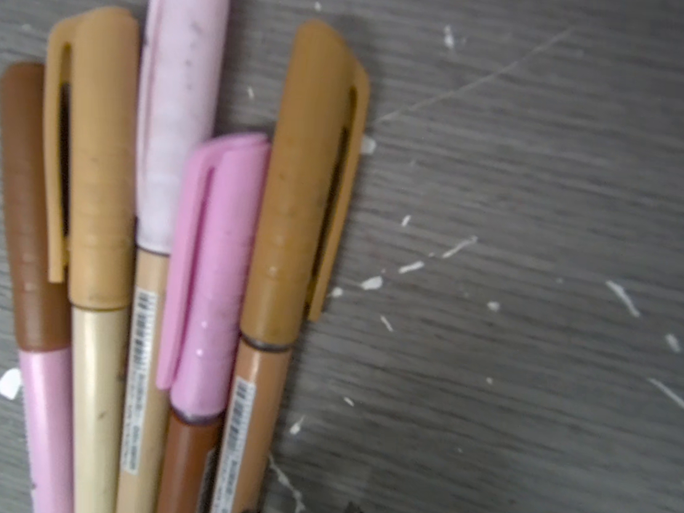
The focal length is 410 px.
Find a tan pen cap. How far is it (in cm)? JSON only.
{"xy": [94, 39], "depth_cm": 8.1}
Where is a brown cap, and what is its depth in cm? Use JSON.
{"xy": [40, 298], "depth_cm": 9.4}
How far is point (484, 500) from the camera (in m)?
0.098
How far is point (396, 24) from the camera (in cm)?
8.4
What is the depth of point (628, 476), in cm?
9.2
